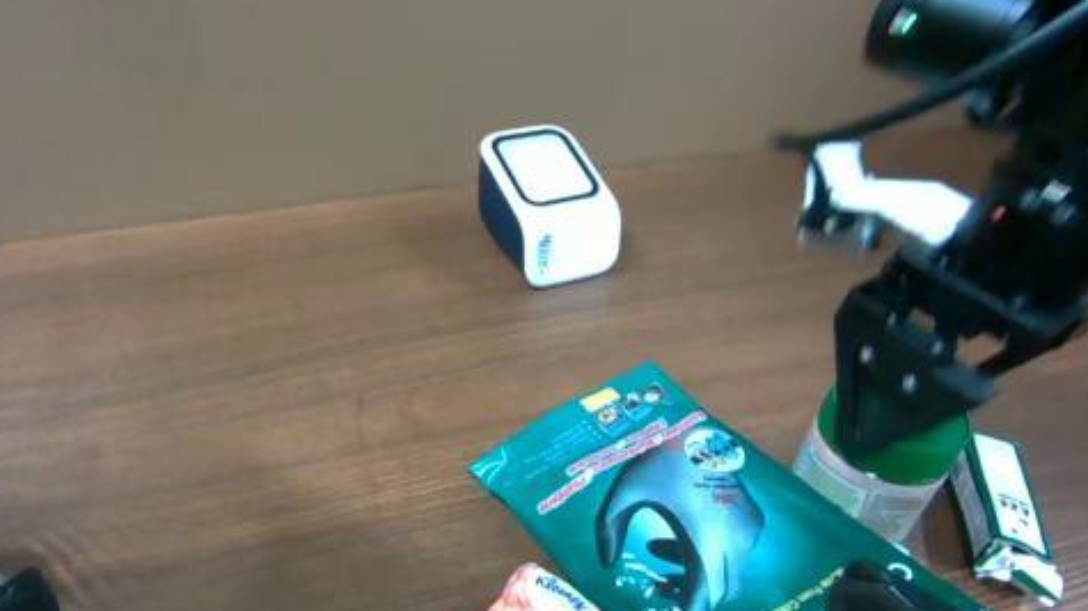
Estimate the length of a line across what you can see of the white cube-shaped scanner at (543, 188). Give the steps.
True size: about 13.4 cm
Edges: (529, 129), (567, 280)
Size in the image = sqrt((567 - 529)^2 + (280 - 129)^2) = 156 px
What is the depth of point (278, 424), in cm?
48.5
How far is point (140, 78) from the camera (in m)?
0.612
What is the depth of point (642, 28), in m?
0.701
